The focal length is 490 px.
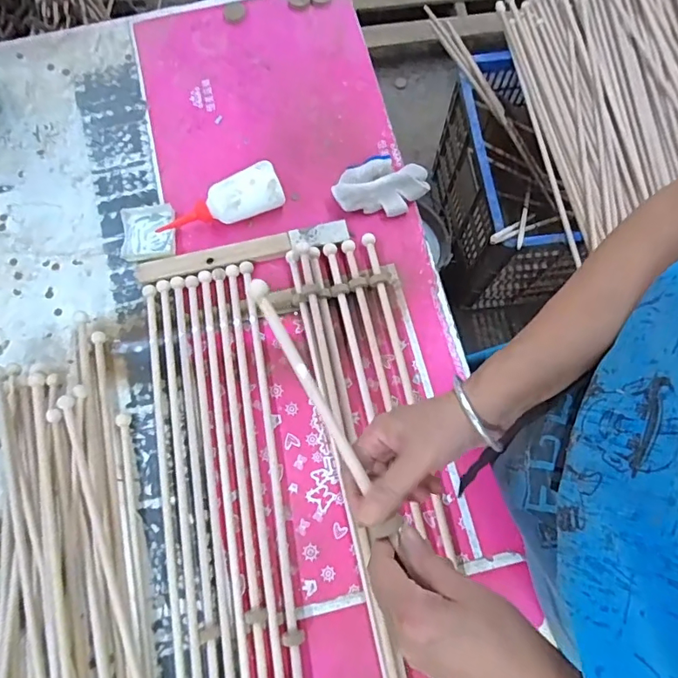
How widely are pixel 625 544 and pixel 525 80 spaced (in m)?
1.053

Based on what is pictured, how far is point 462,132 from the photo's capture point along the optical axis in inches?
44.74

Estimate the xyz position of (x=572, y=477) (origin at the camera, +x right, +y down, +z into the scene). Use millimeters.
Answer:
(147, 87, 306)

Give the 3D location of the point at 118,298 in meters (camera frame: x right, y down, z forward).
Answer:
(-0.303, -0.056, 0.666)

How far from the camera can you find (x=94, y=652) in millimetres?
545

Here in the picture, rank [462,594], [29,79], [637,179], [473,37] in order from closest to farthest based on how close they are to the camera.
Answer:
[462,594] → [29,79] → [637,179] → [473,37]

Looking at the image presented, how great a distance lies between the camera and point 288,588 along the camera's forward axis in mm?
565

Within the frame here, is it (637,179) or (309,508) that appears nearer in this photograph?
(309,508)

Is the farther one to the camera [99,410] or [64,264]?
[64,264]

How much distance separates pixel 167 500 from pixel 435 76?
4.835ft

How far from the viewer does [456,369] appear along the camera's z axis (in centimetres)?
62.5

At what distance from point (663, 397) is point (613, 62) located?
1.006 metres

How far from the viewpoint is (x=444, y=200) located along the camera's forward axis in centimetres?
129.5

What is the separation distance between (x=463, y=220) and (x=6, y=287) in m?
0.948

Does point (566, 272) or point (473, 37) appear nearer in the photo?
point (566, 272)

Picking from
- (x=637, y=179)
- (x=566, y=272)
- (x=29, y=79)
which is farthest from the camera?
(x=566, y=272)

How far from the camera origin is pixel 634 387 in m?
0.290

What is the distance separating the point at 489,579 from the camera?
0.562 meters

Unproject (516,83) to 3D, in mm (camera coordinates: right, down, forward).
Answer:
(400, -577, 1096)

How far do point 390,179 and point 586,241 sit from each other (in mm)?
488

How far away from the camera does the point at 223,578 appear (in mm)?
567

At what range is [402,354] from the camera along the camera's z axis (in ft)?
2.087

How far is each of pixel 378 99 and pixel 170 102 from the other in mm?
319
